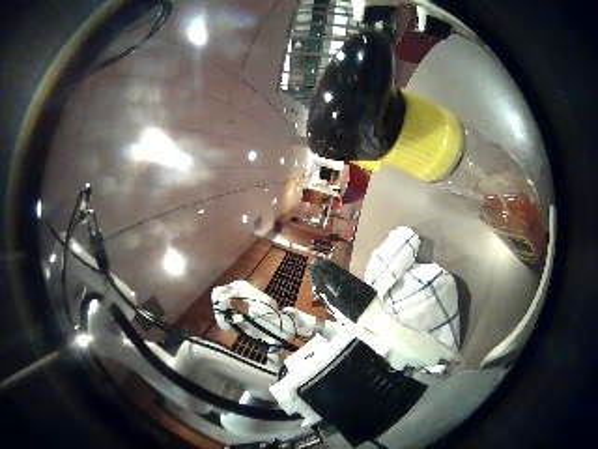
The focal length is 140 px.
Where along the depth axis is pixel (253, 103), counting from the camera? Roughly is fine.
~8 feet
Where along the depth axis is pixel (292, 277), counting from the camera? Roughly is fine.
~11 feet
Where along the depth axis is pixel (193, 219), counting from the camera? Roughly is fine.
~7 feet
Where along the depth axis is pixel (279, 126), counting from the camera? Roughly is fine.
~11 feet
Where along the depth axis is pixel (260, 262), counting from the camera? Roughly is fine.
~11 feet
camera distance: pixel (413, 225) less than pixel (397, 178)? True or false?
true
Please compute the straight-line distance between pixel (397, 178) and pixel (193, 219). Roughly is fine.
~8 feet
